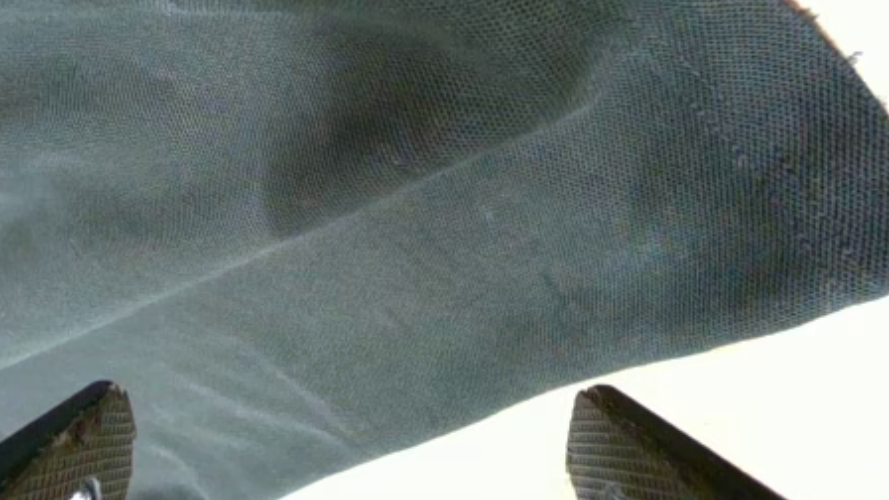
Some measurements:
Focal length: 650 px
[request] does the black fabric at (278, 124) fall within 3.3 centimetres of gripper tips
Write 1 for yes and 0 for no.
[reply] 0
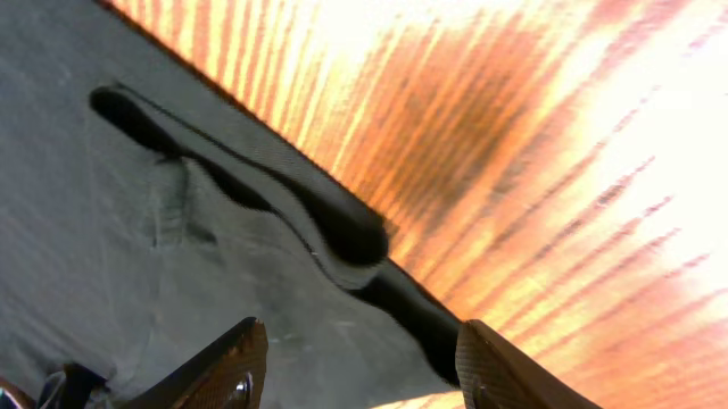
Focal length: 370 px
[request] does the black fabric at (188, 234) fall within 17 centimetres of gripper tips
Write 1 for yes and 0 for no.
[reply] 1
